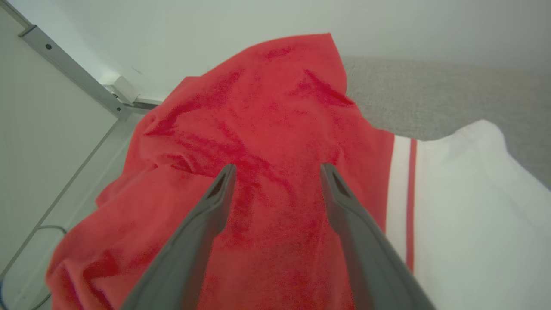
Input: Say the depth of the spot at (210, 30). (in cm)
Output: 38.7
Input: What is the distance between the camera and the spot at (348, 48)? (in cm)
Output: 34.0
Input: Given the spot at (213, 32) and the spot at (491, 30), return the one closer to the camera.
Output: spot at (491, 30)
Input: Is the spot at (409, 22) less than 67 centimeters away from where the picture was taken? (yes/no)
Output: Yes
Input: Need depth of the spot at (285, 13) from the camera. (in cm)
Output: 32.5
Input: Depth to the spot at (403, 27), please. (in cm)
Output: 29.2
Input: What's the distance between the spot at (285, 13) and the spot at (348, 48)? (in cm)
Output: 11.6
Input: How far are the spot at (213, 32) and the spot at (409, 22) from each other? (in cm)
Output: 32.6
